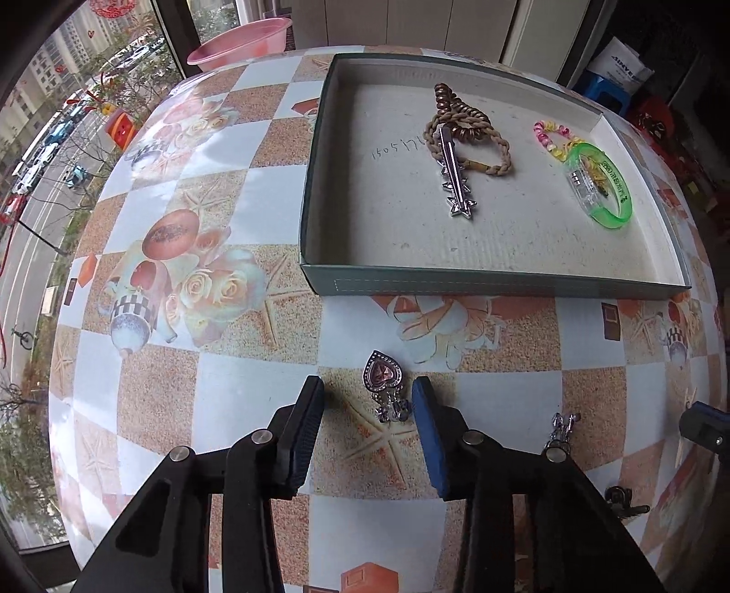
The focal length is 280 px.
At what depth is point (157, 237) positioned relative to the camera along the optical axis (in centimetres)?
15.3

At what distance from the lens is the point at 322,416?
12.4cm

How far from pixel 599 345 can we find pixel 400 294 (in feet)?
0.440

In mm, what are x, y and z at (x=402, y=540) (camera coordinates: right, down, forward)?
(17, 113, 105)

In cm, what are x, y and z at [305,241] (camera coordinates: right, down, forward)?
(-2.6, -2.9, 11.3)

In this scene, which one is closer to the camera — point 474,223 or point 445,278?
point 445,278

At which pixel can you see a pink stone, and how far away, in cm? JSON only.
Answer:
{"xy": [383, 375], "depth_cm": 12.8}

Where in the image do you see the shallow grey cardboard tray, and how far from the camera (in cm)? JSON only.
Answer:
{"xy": [497, 284], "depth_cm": 12.0}

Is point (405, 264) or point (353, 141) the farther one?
point (353, 141)

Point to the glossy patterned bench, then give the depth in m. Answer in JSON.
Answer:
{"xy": [256, 402], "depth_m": 0.125}

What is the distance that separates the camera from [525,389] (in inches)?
5.01

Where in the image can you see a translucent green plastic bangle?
[602, 187]

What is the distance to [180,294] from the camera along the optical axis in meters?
0.141

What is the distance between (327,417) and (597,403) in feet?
0.522

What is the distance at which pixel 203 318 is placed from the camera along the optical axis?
0.450 ft

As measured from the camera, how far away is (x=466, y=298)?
141 millimetres

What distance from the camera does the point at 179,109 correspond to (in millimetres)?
198

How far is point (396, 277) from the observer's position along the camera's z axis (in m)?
0.114

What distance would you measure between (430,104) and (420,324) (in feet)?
0.610

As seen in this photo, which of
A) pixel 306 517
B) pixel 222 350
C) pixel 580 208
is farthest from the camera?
pixel 580 208

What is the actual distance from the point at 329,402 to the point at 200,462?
0.227ft

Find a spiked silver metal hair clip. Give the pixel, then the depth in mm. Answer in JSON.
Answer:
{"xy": [454, 178], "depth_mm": 150}
